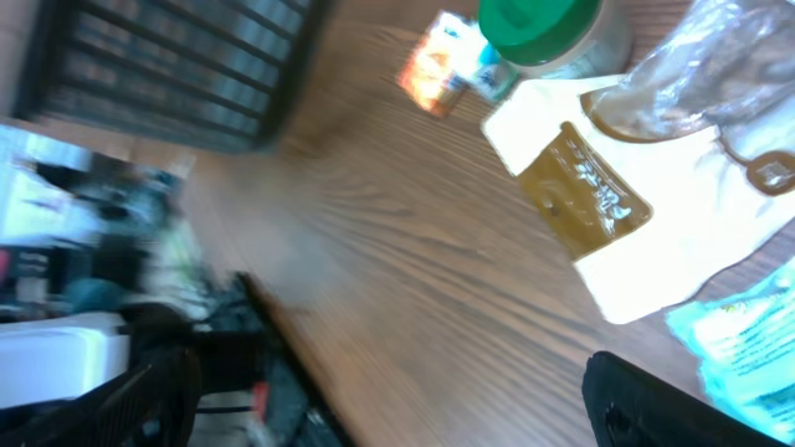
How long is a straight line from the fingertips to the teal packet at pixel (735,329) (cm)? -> 16.6 cm.
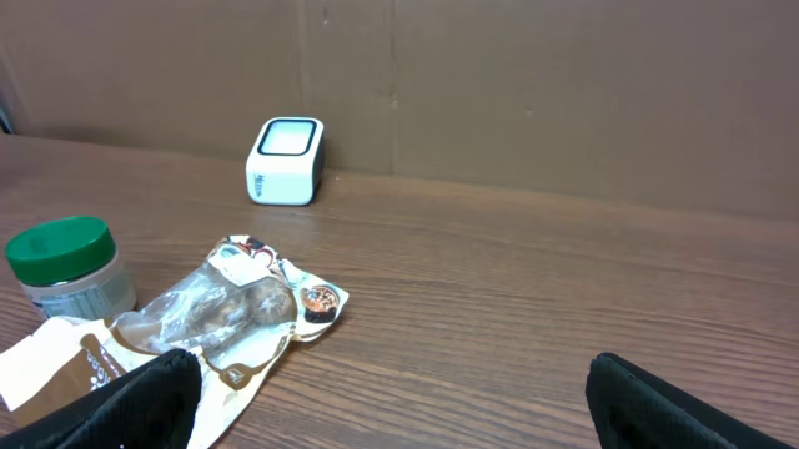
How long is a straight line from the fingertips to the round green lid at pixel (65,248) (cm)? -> 32.2 cm.
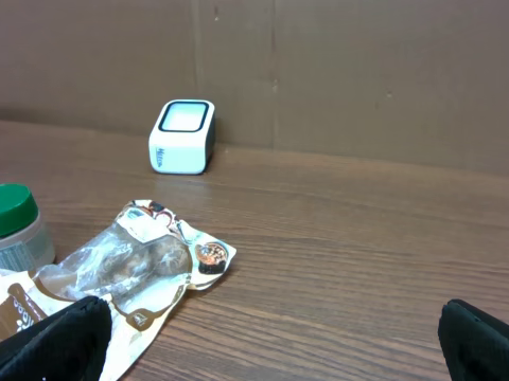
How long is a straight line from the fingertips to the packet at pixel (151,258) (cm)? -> 26.4 cm.
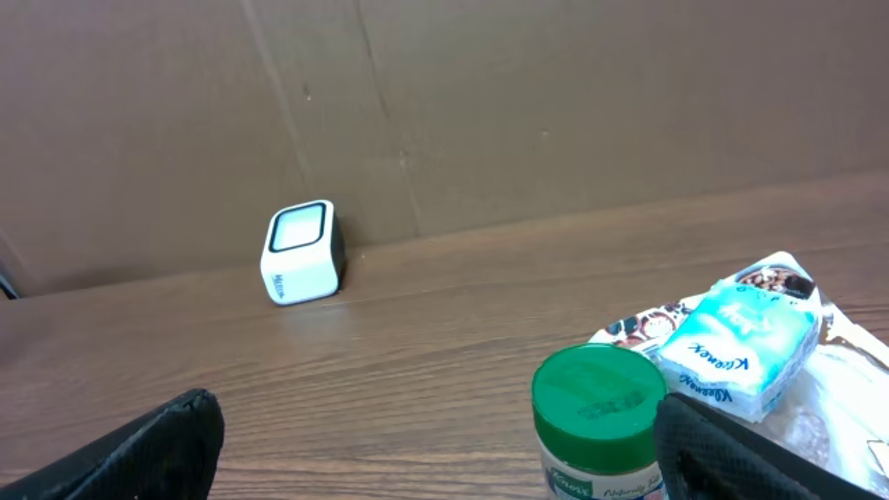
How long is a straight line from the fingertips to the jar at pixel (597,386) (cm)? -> 15.1 cm.
